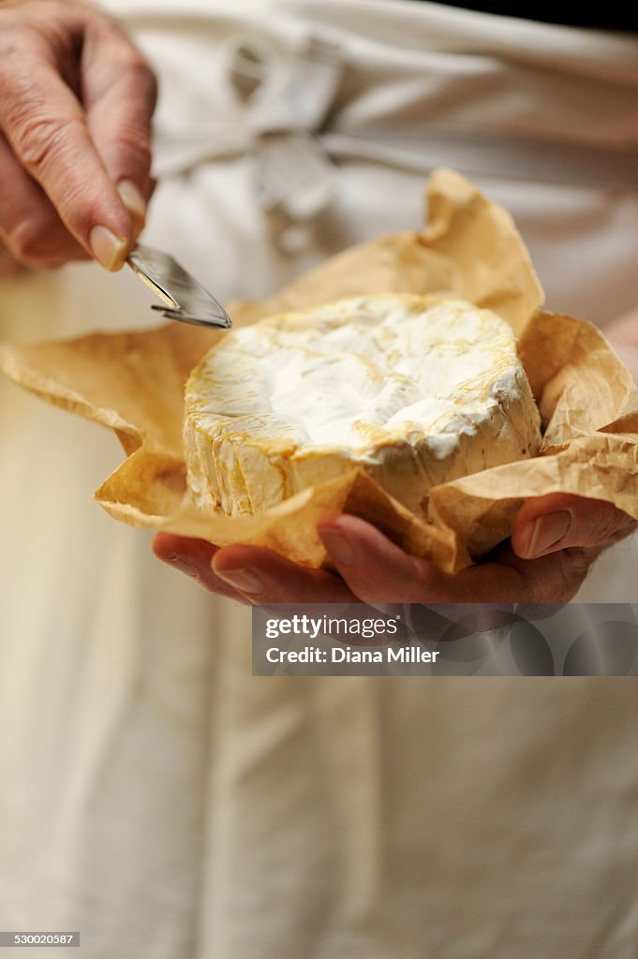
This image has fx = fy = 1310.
**Question:** How long is the soft cheese seen at (357, 403) at its longest point? Measure in cm.
**Answer:** 10.7 cm

**Question:** Kindly provide the distance between the soft cheese seen at (357, 403) and the cheese knife seen at (176, 288). Measure in cm.
**Answer:** 7.1 cm

